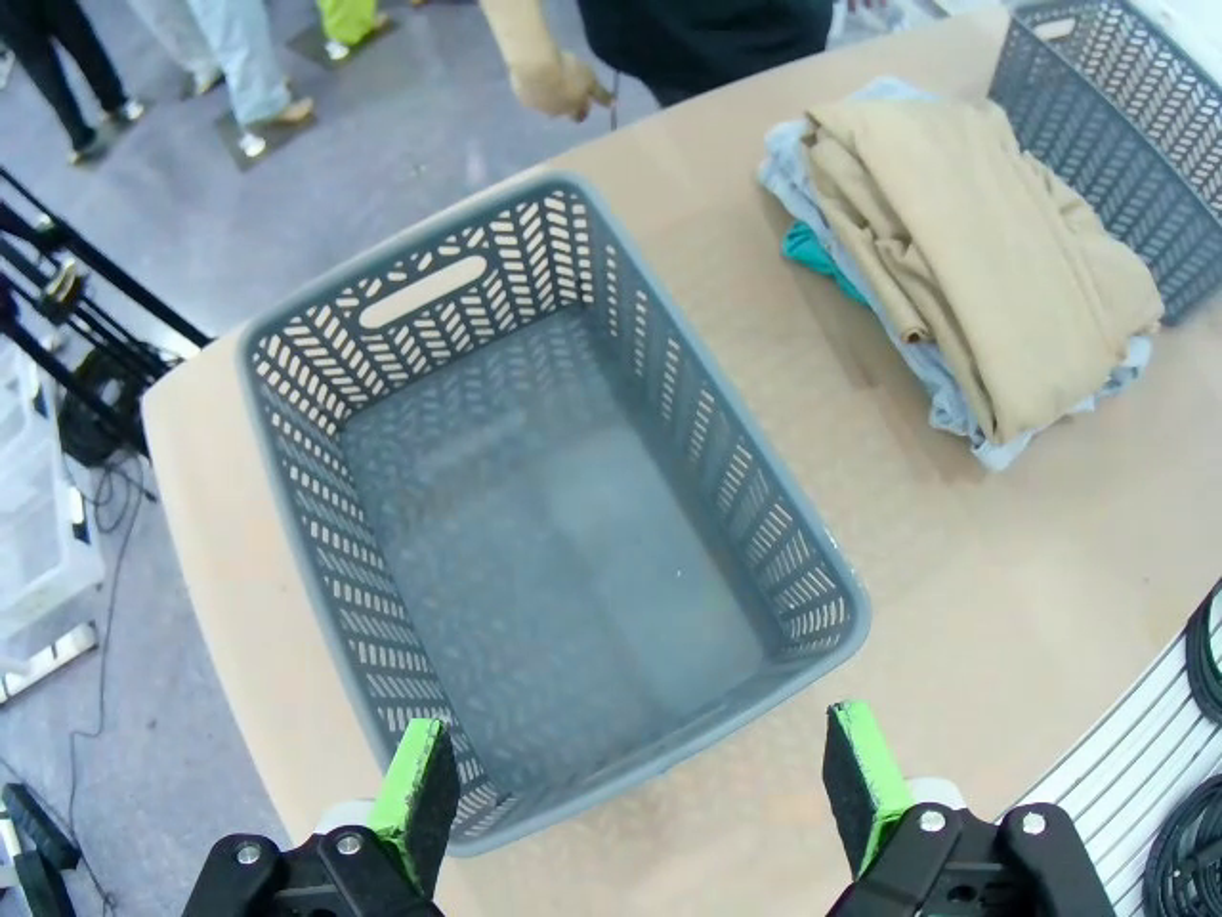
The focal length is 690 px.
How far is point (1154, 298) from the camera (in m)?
0.354
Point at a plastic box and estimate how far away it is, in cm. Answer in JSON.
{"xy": [562, 554], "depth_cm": 42.6}
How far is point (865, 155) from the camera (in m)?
0.390
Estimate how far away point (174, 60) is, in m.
1.824
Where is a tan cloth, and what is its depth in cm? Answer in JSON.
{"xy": [986, 262], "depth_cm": 36.2}
